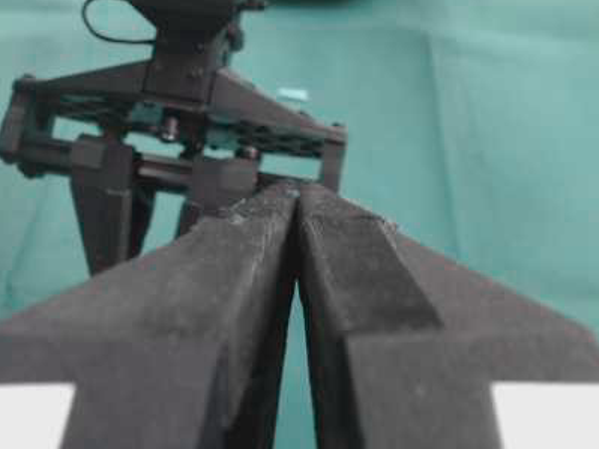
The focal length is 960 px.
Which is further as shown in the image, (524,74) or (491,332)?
(524,74)

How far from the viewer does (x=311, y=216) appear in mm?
102

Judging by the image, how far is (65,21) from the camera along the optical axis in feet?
2.14

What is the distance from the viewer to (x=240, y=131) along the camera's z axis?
0.36 metres

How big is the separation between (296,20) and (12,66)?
202mm

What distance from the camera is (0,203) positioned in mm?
519

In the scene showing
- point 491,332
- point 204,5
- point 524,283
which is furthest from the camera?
point 524,283

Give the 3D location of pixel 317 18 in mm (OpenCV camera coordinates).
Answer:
(13, -149, 685)

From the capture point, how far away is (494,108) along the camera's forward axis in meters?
0.61

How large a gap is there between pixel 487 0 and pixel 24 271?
1.332 feet

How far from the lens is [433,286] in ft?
0.24

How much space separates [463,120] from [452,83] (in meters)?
0.04

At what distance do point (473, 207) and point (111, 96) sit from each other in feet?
0.83

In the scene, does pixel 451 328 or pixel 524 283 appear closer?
pixel 451 328

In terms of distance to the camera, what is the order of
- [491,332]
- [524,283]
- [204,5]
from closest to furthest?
[491,332], [204,5], [524,283]

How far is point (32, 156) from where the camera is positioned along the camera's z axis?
34.9cm

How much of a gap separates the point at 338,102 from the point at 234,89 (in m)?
0.26

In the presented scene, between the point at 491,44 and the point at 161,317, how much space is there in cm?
63.0

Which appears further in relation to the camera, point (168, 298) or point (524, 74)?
point (524, 74)

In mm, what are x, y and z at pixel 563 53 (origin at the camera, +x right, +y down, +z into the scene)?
(184, -119, 661)

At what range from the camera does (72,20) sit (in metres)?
0.65

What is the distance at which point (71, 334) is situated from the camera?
6.0 centimetres

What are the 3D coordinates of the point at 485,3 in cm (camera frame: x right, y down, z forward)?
(13.9, -16.4, 70.6)
